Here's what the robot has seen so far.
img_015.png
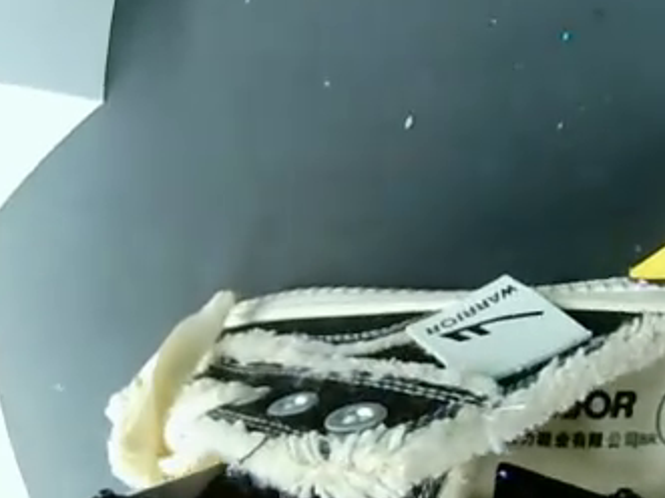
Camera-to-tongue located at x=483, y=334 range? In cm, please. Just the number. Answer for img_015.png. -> 9.5
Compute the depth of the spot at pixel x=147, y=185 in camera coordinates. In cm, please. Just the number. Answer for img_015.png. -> 22.6
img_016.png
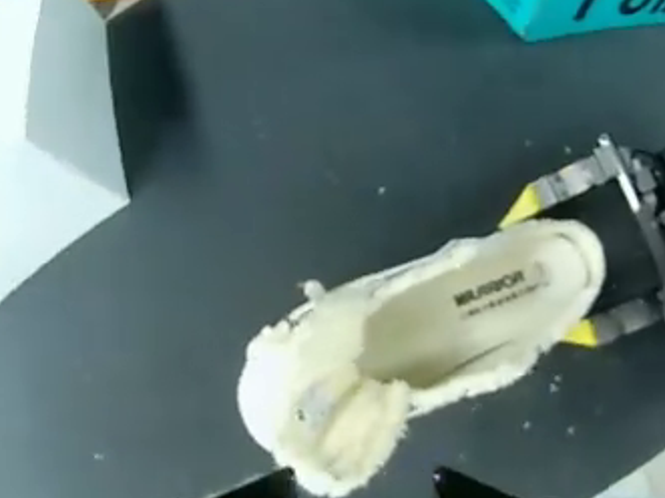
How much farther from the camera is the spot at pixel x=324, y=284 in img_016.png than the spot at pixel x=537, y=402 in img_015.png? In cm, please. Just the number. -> 24.7
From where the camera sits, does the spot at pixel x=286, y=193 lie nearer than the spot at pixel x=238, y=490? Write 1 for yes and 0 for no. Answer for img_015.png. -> 0
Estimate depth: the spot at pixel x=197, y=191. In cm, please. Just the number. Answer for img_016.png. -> 34.7
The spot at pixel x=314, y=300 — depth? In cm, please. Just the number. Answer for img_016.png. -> 25.0
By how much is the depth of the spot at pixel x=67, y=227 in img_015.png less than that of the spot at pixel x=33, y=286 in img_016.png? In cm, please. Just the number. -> 8.0
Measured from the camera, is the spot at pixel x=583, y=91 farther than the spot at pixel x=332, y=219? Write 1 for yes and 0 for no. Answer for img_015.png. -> 0
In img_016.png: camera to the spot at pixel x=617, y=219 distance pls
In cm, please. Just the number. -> 29.2
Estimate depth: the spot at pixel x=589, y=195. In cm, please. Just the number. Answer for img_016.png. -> 30.0
